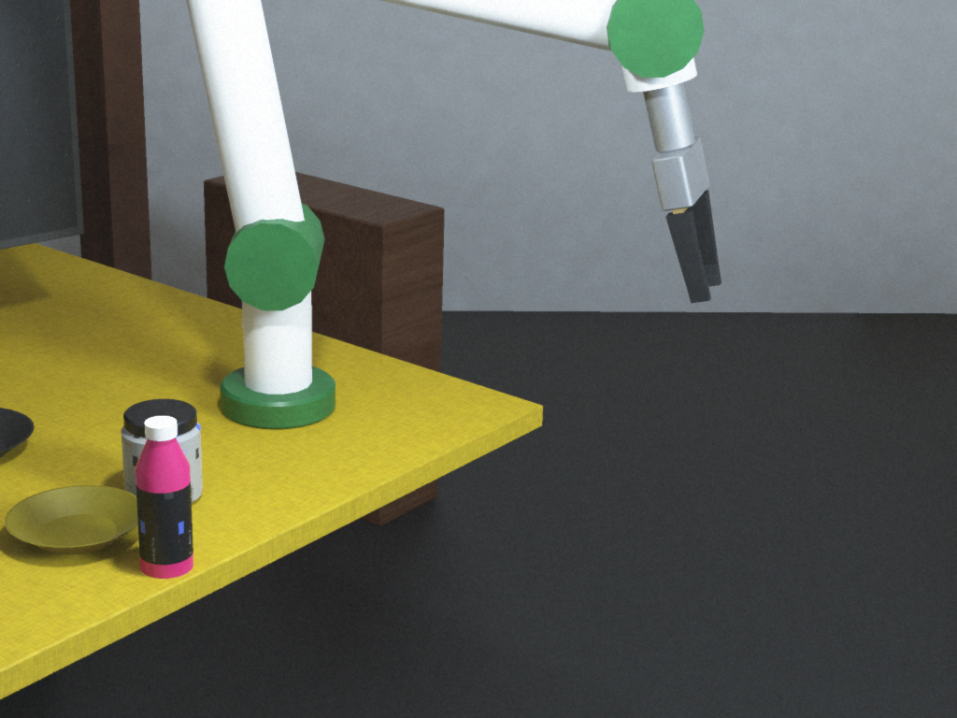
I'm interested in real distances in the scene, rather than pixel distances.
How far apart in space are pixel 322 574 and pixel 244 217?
1.47m

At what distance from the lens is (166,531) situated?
1505 millimetres

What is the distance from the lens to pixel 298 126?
4432 mm

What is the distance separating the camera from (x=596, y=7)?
174.2cm

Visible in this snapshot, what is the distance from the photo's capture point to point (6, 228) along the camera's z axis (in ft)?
6.54

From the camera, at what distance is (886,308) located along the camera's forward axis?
4.76 meters

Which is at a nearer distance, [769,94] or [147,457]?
[147,457]

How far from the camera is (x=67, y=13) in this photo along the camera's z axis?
1.97 meters

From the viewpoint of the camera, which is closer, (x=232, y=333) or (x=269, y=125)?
(x=269, y=125)

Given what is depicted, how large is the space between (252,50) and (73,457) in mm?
499

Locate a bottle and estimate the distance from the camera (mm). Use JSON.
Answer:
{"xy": [164, 502], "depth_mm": 1493}

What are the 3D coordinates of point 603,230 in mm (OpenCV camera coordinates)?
(366, -377, 4608)

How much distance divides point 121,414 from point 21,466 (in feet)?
0.57

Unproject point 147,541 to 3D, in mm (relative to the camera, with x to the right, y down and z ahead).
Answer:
(-319, 176, 1512)

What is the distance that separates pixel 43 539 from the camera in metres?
1.58

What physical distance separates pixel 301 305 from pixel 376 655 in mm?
1179

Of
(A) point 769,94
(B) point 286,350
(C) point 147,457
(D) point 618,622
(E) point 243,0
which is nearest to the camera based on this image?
(C) point 147,457

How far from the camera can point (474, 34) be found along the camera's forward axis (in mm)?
4375
